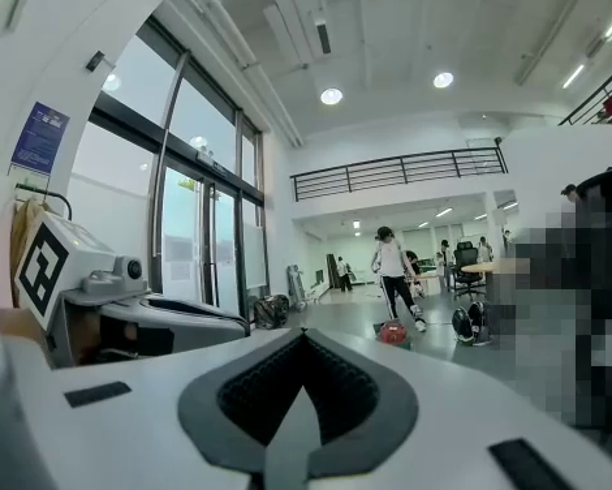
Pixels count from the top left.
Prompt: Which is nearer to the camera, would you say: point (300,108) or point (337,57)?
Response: point (337,57)

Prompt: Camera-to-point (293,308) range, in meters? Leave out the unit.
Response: 4.59

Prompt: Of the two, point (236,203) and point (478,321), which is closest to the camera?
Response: point (478,321)

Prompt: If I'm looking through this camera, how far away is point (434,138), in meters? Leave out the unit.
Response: 4.61

